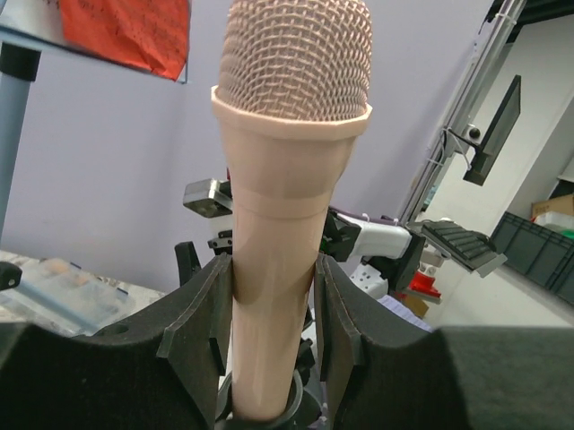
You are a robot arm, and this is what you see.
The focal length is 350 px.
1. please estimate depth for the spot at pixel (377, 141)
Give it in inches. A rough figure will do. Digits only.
32
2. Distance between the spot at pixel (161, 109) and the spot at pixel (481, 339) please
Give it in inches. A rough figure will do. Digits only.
31
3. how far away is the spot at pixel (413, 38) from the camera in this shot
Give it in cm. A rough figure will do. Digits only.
75
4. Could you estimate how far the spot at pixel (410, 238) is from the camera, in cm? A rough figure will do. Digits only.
64
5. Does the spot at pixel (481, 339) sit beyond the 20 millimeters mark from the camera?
Yes.
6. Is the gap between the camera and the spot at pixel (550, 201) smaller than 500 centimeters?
Yes.
